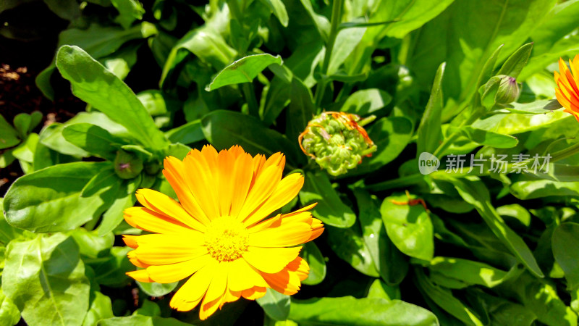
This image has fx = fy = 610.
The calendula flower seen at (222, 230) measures 5.7cm across.
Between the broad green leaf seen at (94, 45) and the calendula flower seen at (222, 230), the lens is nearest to the calendula flower.
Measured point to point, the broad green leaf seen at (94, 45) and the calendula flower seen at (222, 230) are 10.5cm apart.
